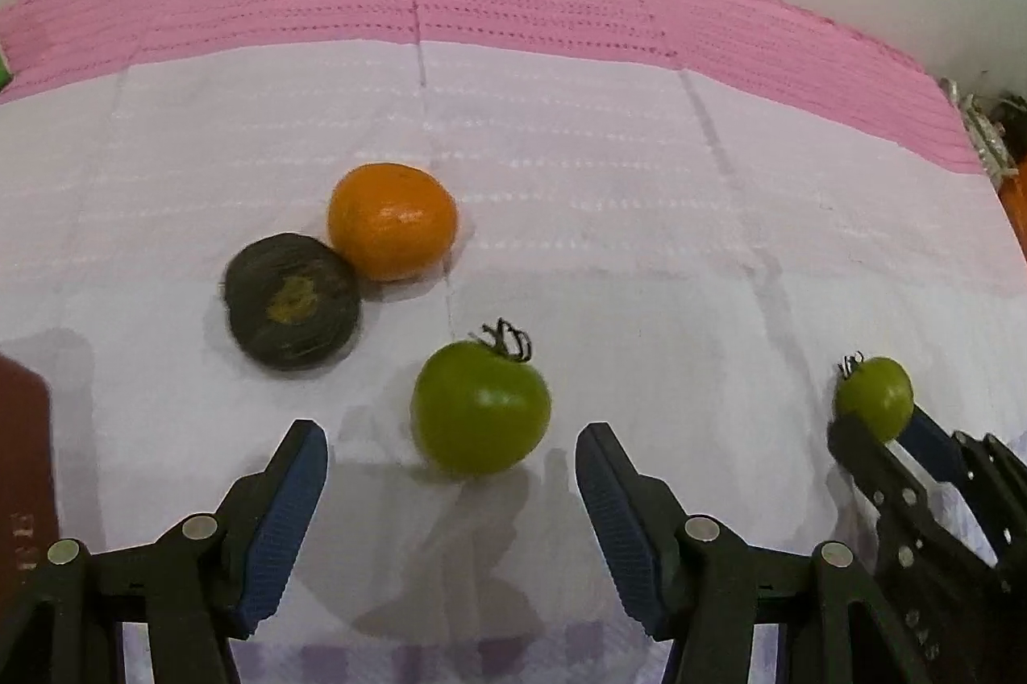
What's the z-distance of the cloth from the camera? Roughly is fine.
183 mm.

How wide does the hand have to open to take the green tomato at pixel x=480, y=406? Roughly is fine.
36 mm.

